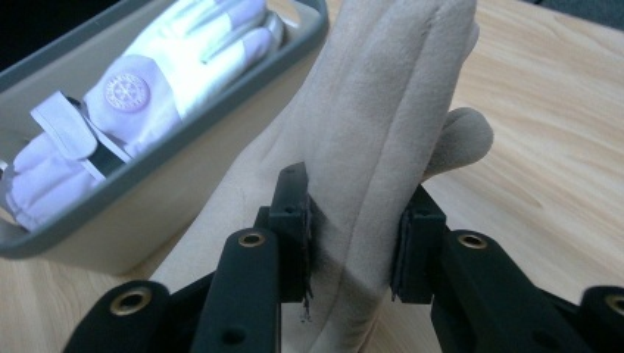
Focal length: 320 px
[request] Suppose this picture is shown in a mirrored, selfie-style preview. Does the beige glove at pixel x=365, y=124 appear on the right or left side of the round embossed emblem? Format: JSON
[reply] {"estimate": "left"}
[request] Is the white glove at pixel x=209, y=37's pixel column index in the image higher than the beige glove at pixel x=365, y=124's? Format: JSON
[reply] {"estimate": "no"}
[request] To approach the white glove at pixel x=209, y=37, should a gripper at the image's centre head left or right in the picture? Format: JSON
[reply] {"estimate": "left"}
[request] Comparing closeness to the camera, which of these claims is a mistake: the round embossed emblem is nearer or the beige glove at pixel x=365, y=124 is nearer? Format: JSON
[reply] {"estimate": "the round embossed emblem is nearer"}
[request] If this photo were cut into a left photo and a right photo, which one, left or right, would the round embossed emblem mostly be missing from? Format: JSON
[reply] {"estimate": "right"}
